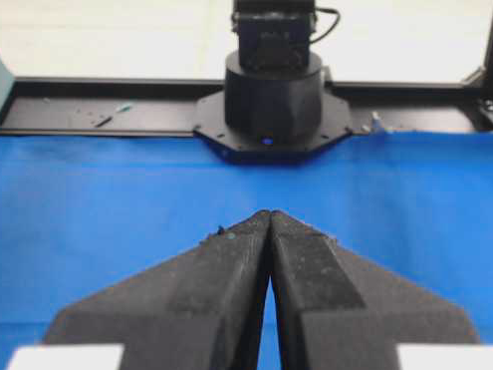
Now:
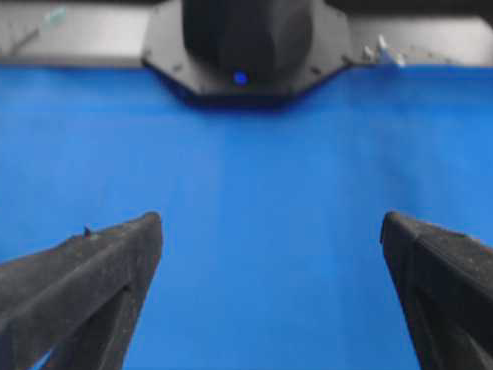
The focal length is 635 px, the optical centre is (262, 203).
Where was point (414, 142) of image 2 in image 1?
[401, 185]
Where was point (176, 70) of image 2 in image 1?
[219, 136]
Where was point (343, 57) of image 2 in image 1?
[345, 128]
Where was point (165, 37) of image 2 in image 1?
[211, 116]
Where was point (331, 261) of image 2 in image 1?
hidden
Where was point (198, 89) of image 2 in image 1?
[236, 148]
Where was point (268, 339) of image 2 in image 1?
hidden
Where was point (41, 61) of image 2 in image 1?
[117, 134]
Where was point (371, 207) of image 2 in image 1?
[368, 225]
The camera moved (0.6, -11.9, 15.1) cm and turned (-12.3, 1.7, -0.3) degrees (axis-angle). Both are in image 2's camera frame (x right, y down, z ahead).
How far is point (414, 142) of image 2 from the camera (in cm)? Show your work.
In image 1: (401, 185)
Lens distortion: small
Corrected for the turn = (401, 185) rotated by (12.3, -1.7, 0.3) degrees = (386, 47)
Parallax in y = 47 - 142 = -95 px
Pixels from centre = 47 - 203 = -156 px
Depth = (focal length * move down - pixels from centre * move ahead) / parallax = (635 * (-11.9) - (-156) * 15.1) / (-95) = (-7556.5 - (-2355.6)) / (-95) = -5200.9 / (-95) = 54.7 cm
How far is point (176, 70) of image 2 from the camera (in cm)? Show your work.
In image 1: (219, 136)
Lens distortion: small
Corrected for the turn = (219, 136) rotated by (12.3, -1.7, 0.3) degrees = (198, -8)
Parallax in y = -8 - 70 = -78 px
Pixels from centre = -8 - 203 = -211 px
Depth = (focal length * move down - pixels from centre * move ahead) / parallax = (635 * (-11.9) - (-211) * 15.1) / (-78) = (-7556.5 - (-3186.1)) / (-78) = -4370.4 / (-78) = 56.0 cm
